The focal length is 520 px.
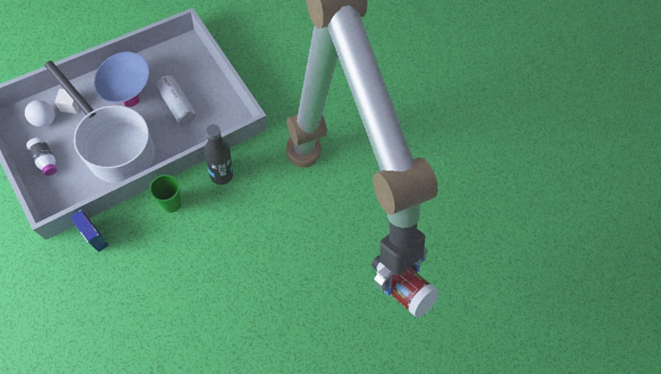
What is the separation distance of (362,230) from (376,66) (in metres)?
0.59

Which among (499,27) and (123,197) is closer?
(123,197)

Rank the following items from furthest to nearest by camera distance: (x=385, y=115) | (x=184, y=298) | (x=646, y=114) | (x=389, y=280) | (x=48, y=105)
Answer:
(x=646, y=114), (x=48, y=105), (x=184, y=298), (x=389, y=280), (x=385, y=115)

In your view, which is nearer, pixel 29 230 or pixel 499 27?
pixel 29 230

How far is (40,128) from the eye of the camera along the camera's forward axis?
4.340ft

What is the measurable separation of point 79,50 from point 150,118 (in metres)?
0.30

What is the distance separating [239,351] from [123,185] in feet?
1.55

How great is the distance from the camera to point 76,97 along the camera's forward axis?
125.5 centimetres

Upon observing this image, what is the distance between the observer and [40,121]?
50.49 inches

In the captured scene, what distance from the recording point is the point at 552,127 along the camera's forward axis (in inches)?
59.69

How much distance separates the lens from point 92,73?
1.40 m

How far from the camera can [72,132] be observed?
133.0 centimetres

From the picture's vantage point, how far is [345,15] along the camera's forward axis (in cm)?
80.3

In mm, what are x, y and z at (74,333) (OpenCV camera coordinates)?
(-568, 326, 1144)

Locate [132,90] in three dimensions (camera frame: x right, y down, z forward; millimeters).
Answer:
(-515, -250, 1338)

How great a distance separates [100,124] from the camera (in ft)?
4.29

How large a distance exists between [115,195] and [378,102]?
2.451 ft
